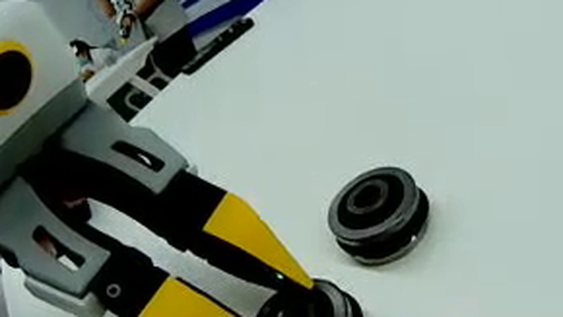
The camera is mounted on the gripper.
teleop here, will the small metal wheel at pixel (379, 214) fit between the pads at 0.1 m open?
yep
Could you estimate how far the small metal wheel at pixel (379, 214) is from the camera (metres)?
0.157 m
